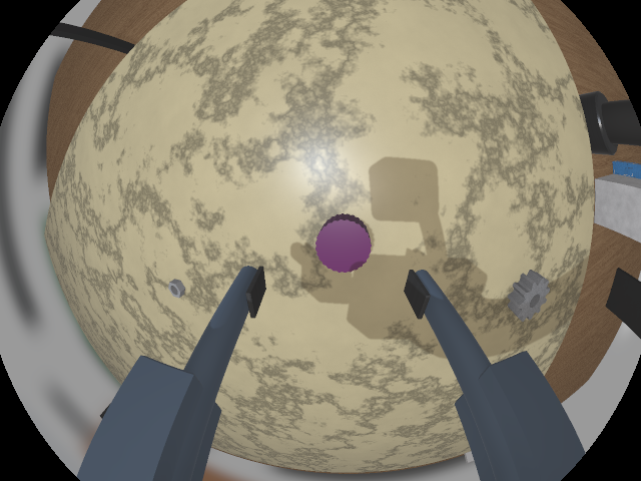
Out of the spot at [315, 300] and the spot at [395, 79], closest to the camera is the spot at [395, 79].
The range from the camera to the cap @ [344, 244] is 0.143 m.
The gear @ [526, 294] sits 0.132 m from the camera.
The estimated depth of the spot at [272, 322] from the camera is 0.203 m.
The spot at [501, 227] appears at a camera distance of 0.141 m.
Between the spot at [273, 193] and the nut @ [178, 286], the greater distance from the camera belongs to the nut @ [178, 286].
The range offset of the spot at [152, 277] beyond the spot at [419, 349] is 0.029 m.
